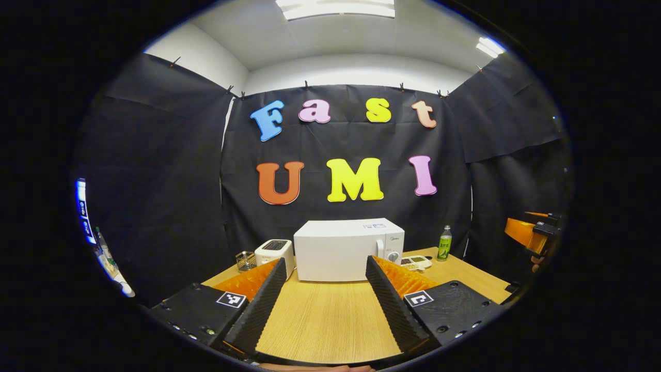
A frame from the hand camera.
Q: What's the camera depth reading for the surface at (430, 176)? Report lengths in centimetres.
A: 91.5 cm
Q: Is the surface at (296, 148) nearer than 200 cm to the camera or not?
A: yep
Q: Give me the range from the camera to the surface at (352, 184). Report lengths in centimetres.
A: 98.6 cm
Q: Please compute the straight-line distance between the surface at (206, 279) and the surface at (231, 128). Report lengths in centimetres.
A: 117.2 cm
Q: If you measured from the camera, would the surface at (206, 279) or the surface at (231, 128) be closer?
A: the surface at (206, 279)
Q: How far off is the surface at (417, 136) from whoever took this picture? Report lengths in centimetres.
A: 96.0 cm
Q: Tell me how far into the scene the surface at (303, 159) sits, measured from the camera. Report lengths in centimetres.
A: 100.4 cm
